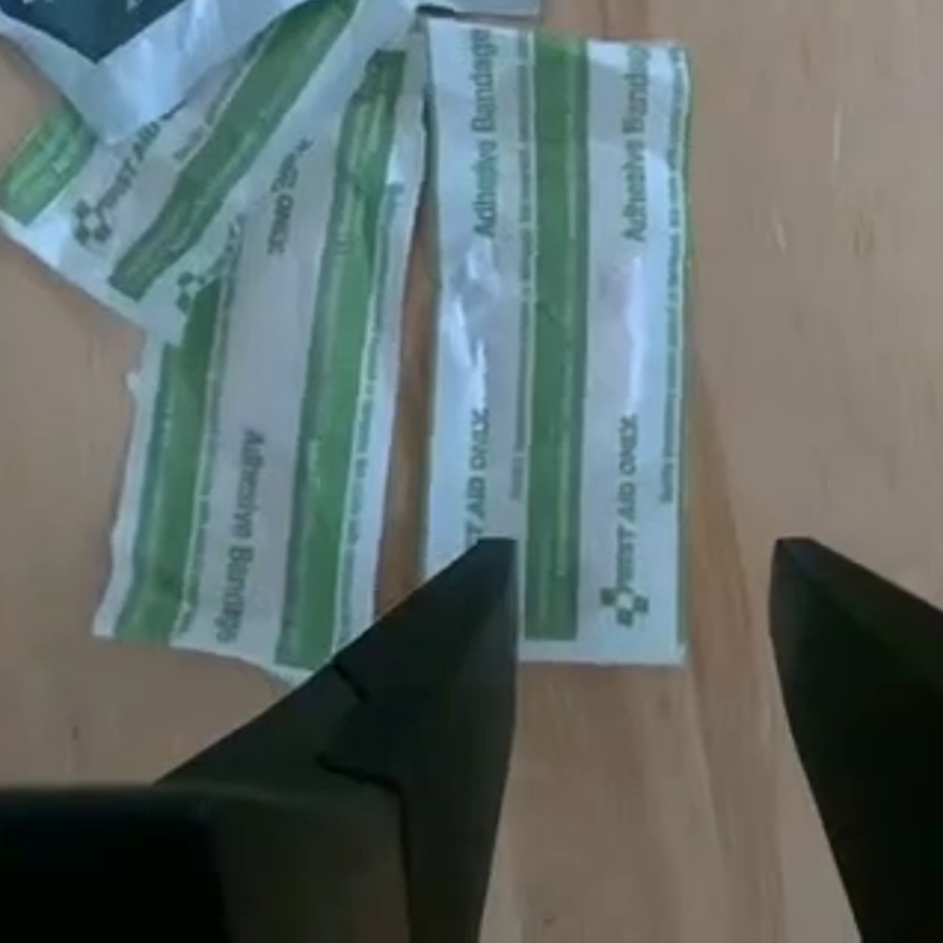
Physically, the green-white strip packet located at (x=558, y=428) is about 82 millimetres in length.
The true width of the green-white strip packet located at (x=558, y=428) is 32 millimetres.
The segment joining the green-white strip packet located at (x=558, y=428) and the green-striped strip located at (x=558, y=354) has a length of 10 millimetres.
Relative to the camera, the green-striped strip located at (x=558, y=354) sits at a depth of 127 millimetres.
